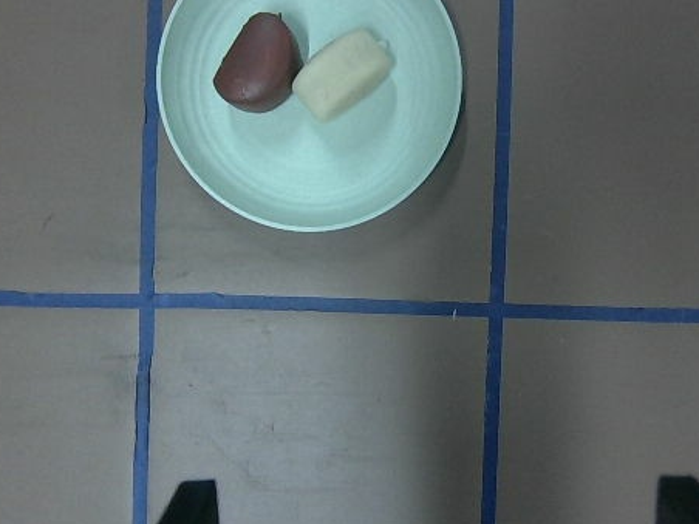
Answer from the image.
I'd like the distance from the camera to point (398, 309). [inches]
19.6 inches
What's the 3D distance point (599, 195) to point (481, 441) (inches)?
7.5 inches
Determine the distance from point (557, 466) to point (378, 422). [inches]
5.1 inches
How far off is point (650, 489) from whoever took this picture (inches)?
19.7 inches
